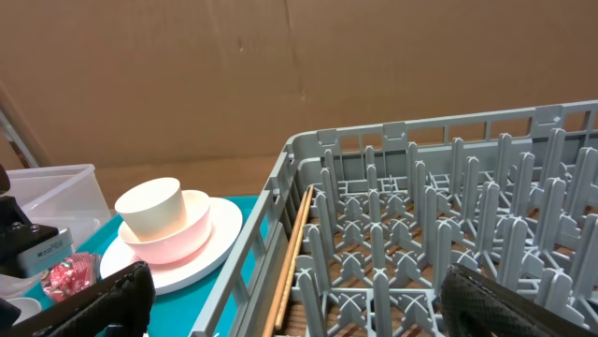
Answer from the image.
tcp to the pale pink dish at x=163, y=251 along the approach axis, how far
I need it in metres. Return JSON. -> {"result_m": 0.220}
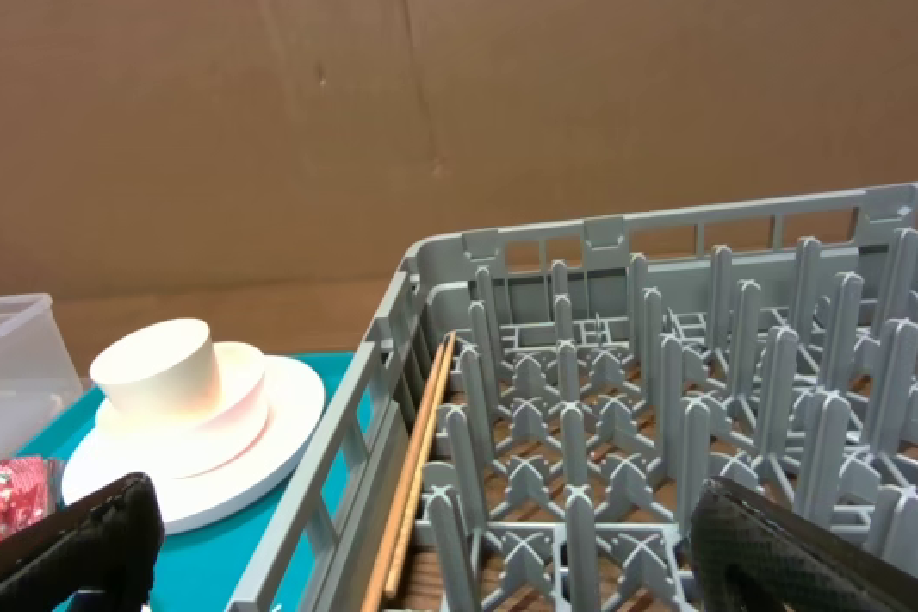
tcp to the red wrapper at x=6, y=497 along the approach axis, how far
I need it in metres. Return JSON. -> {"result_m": 0.212}
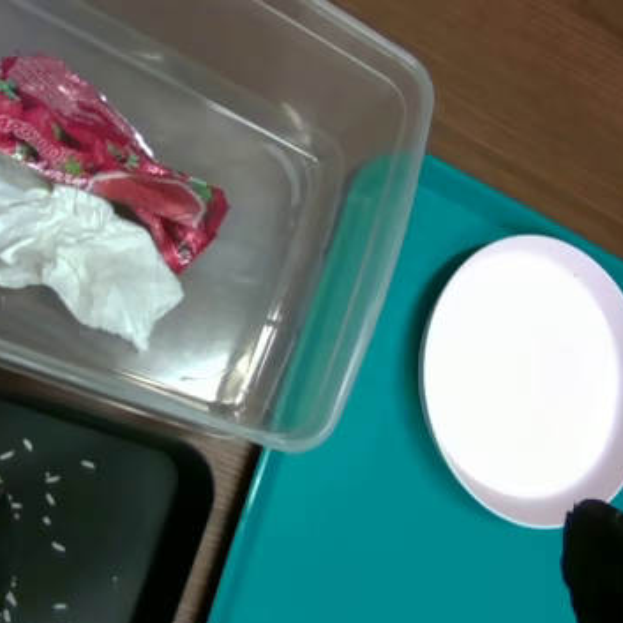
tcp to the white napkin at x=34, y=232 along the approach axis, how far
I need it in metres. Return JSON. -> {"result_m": 0.177}
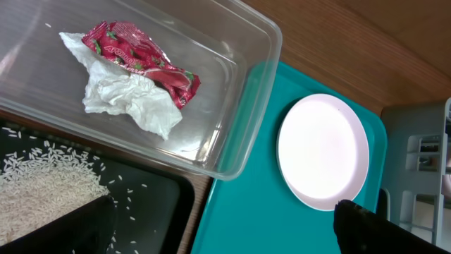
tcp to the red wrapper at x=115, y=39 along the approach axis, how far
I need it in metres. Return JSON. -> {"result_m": 0.197}
